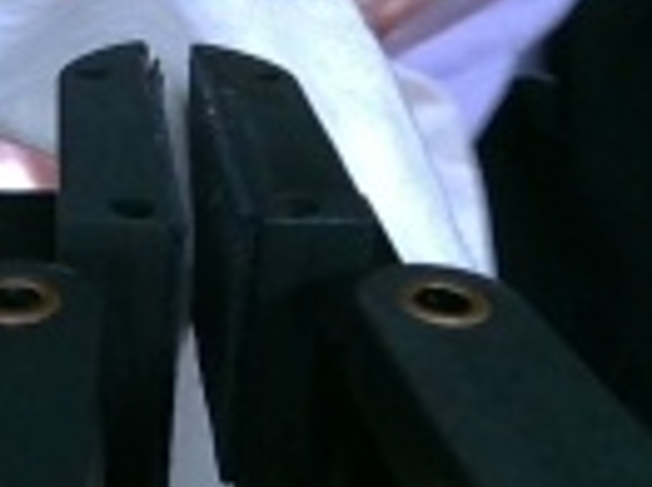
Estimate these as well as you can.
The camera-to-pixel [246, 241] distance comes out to 3 inches.
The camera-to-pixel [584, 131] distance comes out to 14 inches.
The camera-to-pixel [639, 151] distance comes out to 14 inches.
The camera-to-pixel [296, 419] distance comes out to 4 inches.
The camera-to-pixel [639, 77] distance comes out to 15 inches.
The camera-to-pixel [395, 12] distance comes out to 14 inches.
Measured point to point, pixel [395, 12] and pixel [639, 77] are 3 inches apart.
